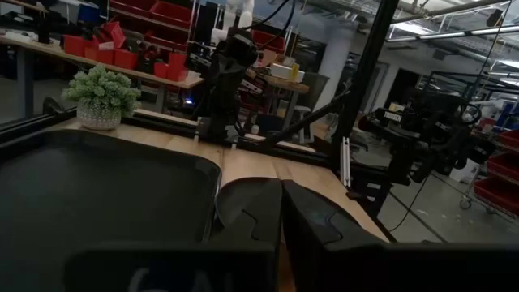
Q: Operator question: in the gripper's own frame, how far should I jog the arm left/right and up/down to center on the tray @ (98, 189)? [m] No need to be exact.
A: 0.26 left, 0.14 down
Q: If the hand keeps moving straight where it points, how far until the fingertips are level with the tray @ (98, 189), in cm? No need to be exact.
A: 26
